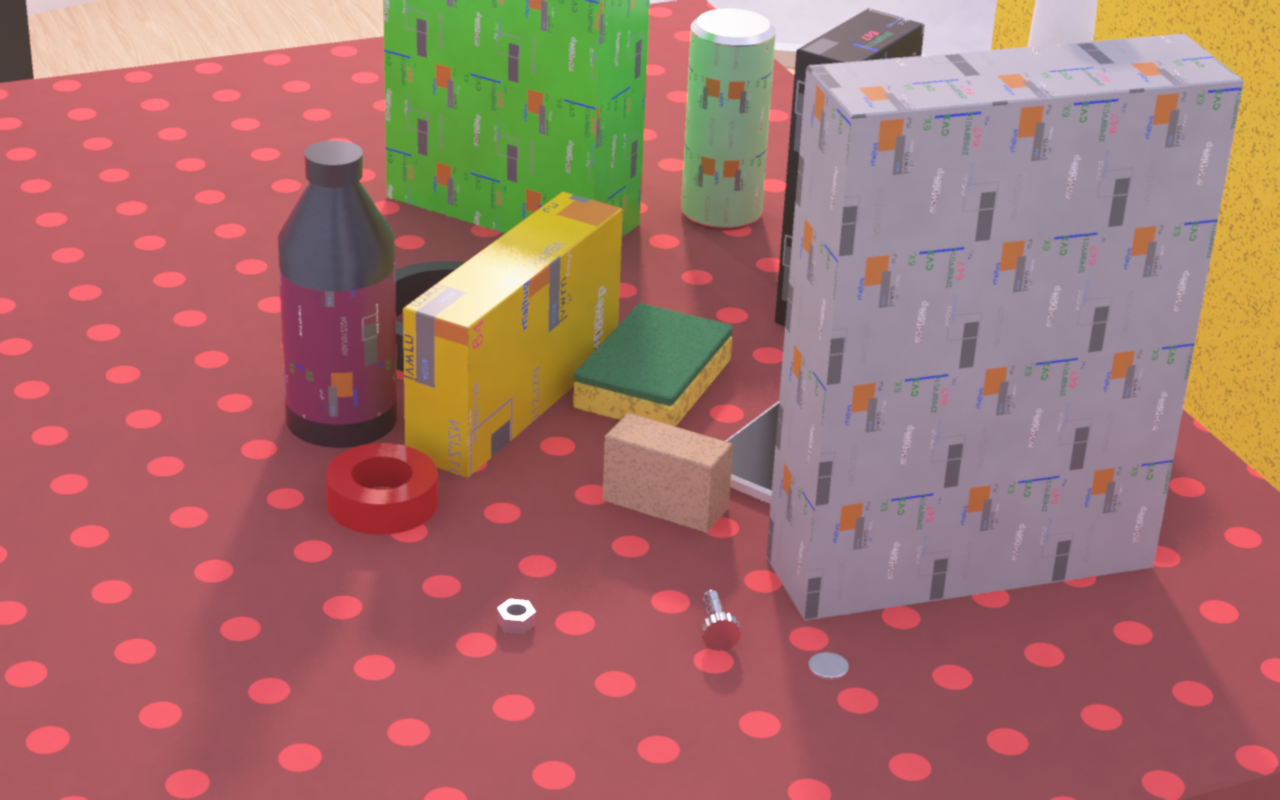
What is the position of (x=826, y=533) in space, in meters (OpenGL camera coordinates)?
(0.090, -0.064, -1.134)

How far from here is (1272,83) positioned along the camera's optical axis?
1.67 metres

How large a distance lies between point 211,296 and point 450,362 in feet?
0.83

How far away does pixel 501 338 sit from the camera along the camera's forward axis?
124.5 cm

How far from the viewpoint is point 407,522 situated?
1.21 m

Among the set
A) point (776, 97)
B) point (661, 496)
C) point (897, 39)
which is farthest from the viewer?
point (776, 97)

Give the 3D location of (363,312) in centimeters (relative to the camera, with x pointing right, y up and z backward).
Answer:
(-14.6, 4.6, -123.9)

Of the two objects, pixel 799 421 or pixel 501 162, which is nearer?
pixel 799 421

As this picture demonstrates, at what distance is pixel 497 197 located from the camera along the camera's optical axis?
1.49 m

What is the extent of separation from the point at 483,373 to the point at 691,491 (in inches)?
5.02

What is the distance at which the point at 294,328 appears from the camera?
1.25 metres

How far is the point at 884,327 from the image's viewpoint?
1.08 m

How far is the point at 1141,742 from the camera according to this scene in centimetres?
108.8

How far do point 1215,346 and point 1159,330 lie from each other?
68.8cm

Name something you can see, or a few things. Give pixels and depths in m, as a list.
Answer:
- bottle (338, 305): 1.232 m
- coin (828, 666): 1.125 m

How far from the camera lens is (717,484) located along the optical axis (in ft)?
3.98

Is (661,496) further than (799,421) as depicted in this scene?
Yes

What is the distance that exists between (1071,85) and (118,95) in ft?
2.72
